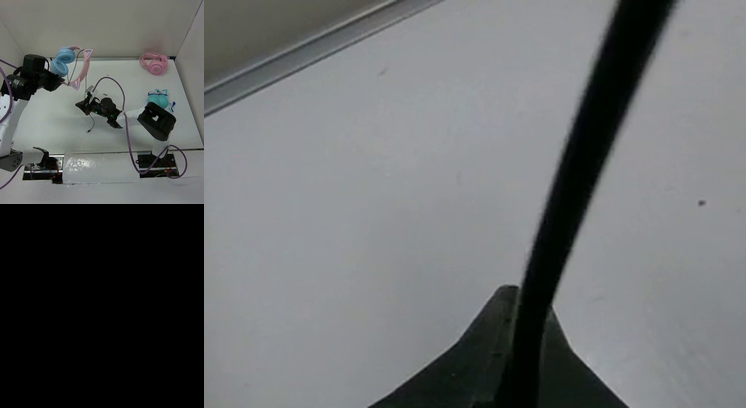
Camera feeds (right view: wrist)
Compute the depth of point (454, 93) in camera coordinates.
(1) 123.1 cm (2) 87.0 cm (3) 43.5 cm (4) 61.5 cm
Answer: 3
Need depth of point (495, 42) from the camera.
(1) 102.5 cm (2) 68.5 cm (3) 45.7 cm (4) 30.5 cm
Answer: 3
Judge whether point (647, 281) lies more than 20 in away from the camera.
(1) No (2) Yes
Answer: 1
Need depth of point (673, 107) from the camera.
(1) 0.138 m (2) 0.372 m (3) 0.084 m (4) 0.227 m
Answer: 2
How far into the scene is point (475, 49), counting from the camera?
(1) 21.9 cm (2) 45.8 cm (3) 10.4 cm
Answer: 2
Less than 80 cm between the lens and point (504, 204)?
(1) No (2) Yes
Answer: 2
